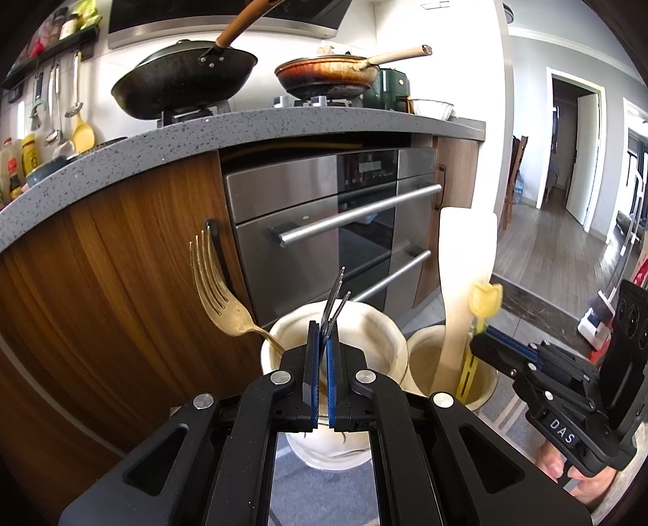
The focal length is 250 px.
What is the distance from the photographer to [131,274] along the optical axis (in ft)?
0.85

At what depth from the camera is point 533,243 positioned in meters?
1.58

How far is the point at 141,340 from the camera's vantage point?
0.30 meters

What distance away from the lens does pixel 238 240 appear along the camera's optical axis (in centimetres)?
35.6

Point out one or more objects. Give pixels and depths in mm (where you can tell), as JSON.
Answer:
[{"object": "glossy cream ceramic jar", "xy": [377, 336], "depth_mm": 153}, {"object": "speckled grey stone desk", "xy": [203, 134], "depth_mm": 233}, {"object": "tarnished brass-coloured metal fork", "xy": [221, 291]}]

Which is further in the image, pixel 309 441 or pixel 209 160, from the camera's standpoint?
pixel 209 160

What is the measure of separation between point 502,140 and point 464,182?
0.27m

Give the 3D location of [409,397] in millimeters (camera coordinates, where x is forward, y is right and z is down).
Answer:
(73, 29, 44)

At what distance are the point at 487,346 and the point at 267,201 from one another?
1.098ft

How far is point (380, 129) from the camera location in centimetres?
40.4

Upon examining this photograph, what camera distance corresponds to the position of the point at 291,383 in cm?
7.7

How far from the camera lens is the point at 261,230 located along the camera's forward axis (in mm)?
375

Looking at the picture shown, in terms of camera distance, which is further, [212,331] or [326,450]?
[212,331]

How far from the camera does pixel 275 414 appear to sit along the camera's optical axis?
0.07 m

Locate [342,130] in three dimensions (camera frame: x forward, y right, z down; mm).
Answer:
(355, 29, -220)

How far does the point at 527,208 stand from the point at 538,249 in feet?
4.31

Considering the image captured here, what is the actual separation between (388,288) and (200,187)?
0.59 m

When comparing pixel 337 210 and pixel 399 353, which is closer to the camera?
pixel 399 353
